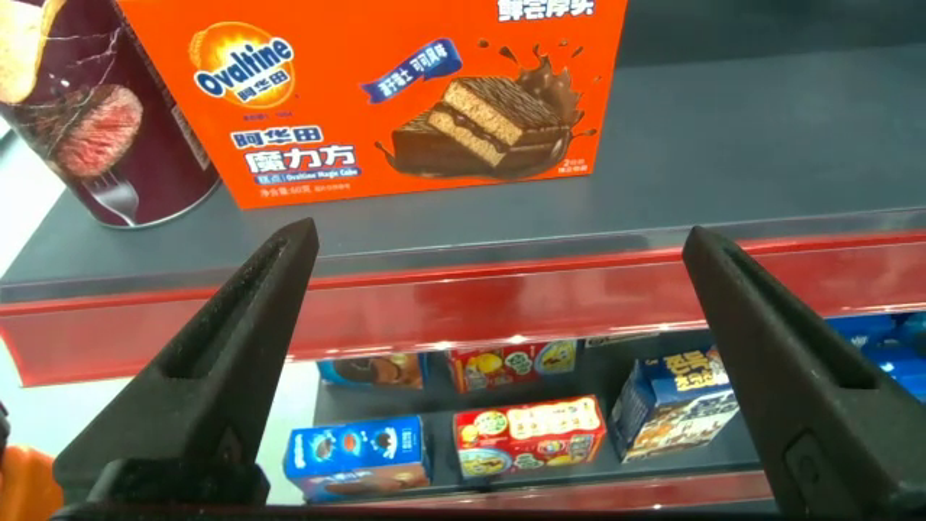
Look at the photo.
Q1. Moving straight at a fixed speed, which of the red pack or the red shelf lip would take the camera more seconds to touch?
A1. the red pack

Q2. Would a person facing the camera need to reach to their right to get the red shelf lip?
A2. no

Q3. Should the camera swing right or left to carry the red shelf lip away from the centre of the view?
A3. left

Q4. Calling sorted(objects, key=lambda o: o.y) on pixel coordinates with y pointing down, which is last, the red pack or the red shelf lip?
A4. the red pack

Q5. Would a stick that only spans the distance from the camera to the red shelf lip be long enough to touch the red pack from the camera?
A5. no

